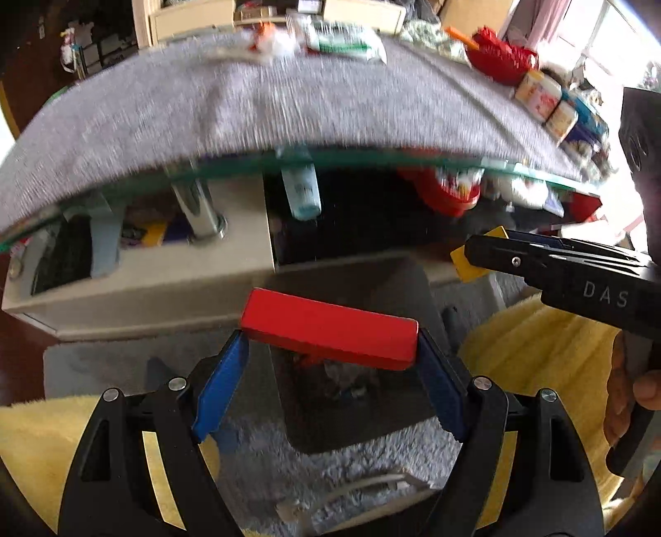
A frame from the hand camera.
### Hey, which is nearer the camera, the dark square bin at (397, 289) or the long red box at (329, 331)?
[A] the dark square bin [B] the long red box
B

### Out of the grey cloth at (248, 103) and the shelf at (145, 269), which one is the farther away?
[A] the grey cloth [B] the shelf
B

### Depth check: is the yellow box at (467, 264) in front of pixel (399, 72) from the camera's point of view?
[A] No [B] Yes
B

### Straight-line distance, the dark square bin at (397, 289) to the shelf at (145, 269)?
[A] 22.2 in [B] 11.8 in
B

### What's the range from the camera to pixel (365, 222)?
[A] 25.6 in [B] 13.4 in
B

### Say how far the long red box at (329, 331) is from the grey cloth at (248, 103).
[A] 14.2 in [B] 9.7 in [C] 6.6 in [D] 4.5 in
C

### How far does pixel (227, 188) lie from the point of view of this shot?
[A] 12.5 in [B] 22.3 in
A

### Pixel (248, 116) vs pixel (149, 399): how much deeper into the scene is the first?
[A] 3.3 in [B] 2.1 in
A

